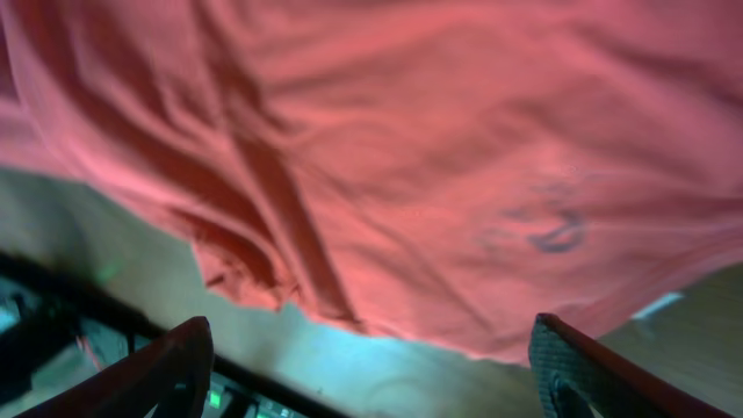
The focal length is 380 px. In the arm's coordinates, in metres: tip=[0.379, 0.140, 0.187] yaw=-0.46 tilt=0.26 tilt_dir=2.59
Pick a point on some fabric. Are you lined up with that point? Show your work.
Fabric: at (437, 168)
Spot straight below the gripper: (441, 151)
Offset right in the picture ≈ -0.002 m
Offset up in the picture ≈ -0.013 m
Picture right, in the arm's axes = (cos(yaw), sin(yaw)) = (cos(-0.46), sin(-0.46)) = (0.896, -0.444)
Picture up, in the arm's axes = (-sin(yaw), cos(yaw)) = (0.444, 0.896)
Move = offset right * picture right + offset up * picture up = -0.002 * (0.896, -0.444) + (-0.013) * (0.444, 0.896) = (-0.008, -0.011) m
Goal = tip + move = (0.379, 0.140) + (-0.008, -0.011) = (0.371, 0.129) m
Distance to move = sqrt((-0.008)^2 + (-0.011)^2) = 0.014 m
Lined up (within 0.02 m)? 0.014 < 0.02, so yes
